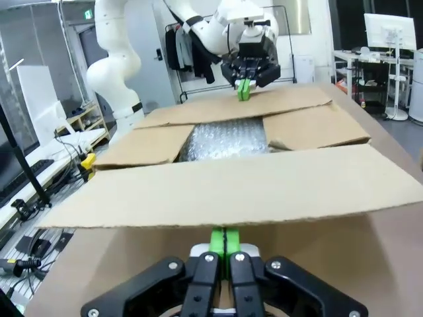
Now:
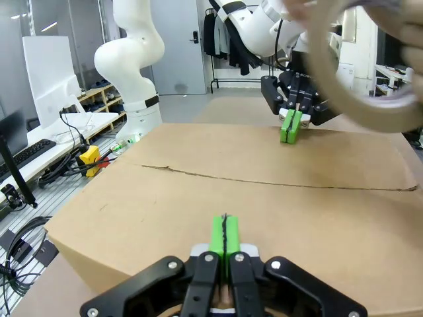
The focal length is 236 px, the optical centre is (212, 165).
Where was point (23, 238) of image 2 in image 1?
[41, 237]
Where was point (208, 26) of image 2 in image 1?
[170, 42]
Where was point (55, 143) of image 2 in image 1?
[53, 160]
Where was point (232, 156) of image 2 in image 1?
[208, 112]
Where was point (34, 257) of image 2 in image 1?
[54, 249]
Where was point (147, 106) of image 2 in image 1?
[134, 111]
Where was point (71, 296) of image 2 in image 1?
[106, 233]
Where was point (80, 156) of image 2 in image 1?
[82, 162]
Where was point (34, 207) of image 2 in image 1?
[49, 208]
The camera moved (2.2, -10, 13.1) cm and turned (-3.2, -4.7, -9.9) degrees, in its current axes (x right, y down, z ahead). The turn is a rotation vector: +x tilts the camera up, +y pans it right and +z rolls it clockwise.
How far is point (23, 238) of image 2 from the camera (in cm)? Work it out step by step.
Same point in image 1: (41, 237)
Lens distortion: too large to triangulate
Estimated depth ≈ 47.2 cm
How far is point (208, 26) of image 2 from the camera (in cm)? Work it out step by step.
Same point in image 1: (170, 42)
Lens distortion: too large to triangulate
Estimated depth ≈ 317.1 cm
